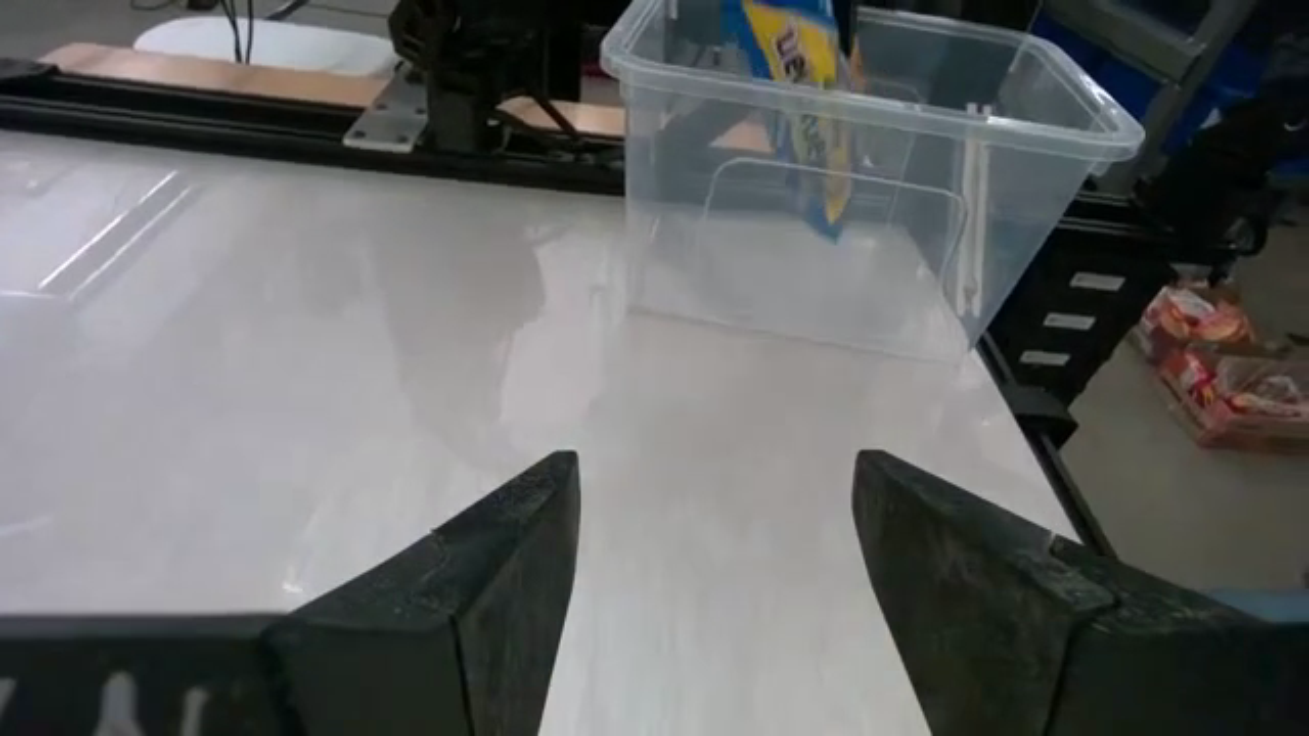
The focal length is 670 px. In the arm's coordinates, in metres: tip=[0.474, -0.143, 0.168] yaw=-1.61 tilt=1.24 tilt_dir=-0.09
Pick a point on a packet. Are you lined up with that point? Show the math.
Packet: at (804, 93)
Going straight down, the gripper lands: below the image
Gap right in the image: about 0.056 m
Gap up in the image: about 0.236 m
Image right, in the arm's axes = (cos(yaw), sin(yaw)) = (cos(-1.61), sin(-1.61)) = (-0.039, -0.999)
Image up, in the arm's axes = (-sin(yaw), cos(yaw)) = (0.999, -0.039)
Move = gap right * image right + gap up * image up = 0.056 * (-0.039, -0.999) + 0.236 * (0.999, -0.039) = (0.234, -0.065) m
Target = tip + move = (0.474, -0.143) + (0.234, -0.065) = (0.708, -0.208) m
Distance to move = sqrt(0.234^2 + (-0.065)^2) = 0.243 m
Lined up (within 0.02 m)? 0.243 >= 0.02, so no
